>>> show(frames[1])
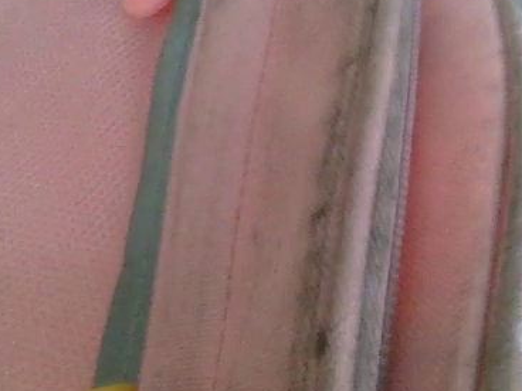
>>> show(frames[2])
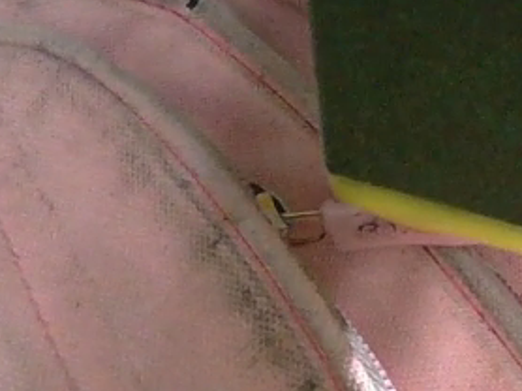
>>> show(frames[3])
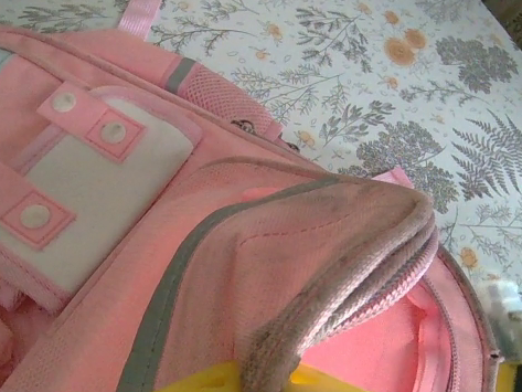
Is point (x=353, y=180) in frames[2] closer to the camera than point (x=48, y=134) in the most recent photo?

Yep

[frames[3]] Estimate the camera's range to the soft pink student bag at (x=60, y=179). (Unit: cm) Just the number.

22.2

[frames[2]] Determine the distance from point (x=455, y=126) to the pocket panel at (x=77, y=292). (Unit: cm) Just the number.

7.0

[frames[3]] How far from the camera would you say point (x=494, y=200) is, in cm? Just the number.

45.6

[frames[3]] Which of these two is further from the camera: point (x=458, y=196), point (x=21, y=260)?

point (x=458, y=196)

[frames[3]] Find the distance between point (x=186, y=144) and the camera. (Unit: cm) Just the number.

24.6

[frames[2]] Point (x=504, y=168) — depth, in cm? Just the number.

6.9

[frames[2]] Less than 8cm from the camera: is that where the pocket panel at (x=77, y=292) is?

Nope

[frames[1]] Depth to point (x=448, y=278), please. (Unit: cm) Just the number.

6.6

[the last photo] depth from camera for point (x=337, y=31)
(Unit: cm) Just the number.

49.3

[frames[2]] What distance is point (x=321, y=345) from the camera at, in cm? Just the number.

10.3

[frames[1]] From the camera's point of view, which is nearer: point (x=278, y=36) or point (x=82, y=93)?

point (x=278, y=36)

